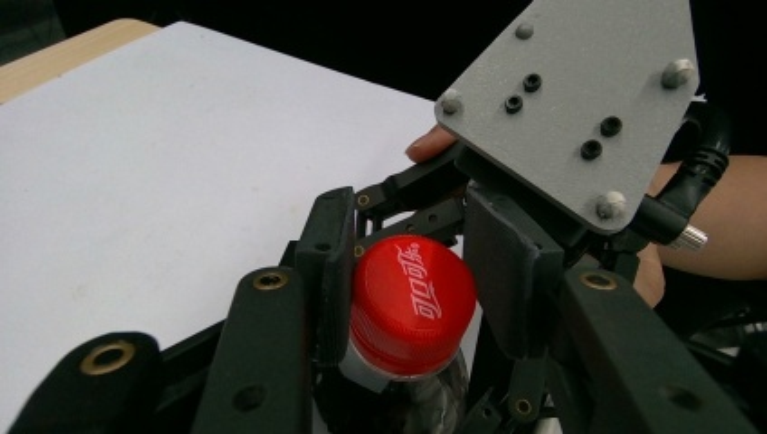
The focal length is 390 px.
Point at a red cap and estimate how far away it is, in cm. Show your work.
Position in the image: (413, 299)
Edges: (413, 235), (413, 375)
Span in the image = 375 - 235 = 140 px
Real span: about 3.6 cm
Depth = focal length * real span / span in the image = 390 * 3.6 / 140 = 10.0 cm
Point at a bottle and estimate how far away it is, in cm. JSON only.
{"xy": [389, 357], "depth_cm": 9.7}
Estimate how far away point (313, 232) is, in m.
0.085
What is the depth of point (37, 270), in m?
0.281
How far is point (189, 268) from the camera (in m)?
0.301
